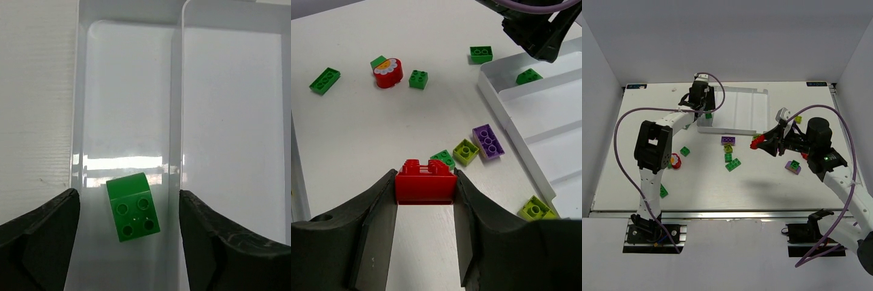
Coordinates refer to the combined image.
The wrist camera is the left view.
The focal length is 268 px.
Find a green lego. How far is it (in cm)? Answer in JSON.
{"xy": [132, 216], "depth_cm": 19.8}
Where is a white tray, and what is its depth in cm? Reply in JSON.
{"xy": [177, 102], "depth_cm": 22.0}
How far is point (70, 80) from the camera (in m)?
0.228
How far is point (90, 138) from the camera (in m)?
0.222
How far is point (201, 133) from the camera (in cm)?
22.8
